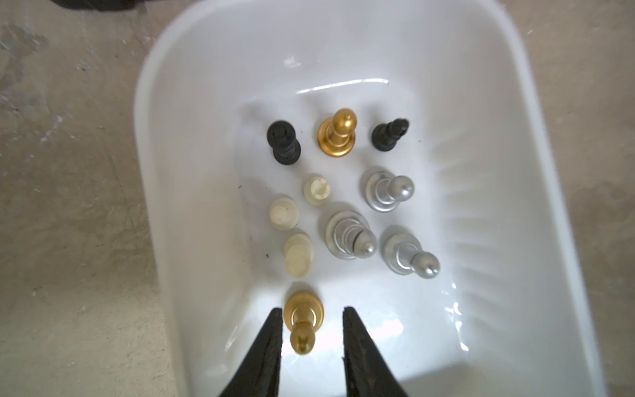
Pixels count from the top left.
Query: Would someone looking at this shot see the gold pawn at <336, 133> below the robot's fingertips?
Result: No.
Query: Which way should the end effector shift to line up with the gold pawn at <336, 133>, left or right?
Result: Right.
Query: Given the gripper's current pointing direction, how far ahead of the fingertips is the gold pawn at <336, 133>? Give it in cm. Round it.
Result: ~6 centimetres.
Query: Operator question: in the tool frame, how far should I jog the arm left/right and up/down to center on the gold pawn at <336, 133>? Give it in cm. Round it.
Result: 1 centimetre right, then 6 centimetres up.
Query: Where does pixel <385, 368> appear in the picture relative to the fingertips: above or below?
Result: In the picture, pixel <385, 368> is below the fingertips.
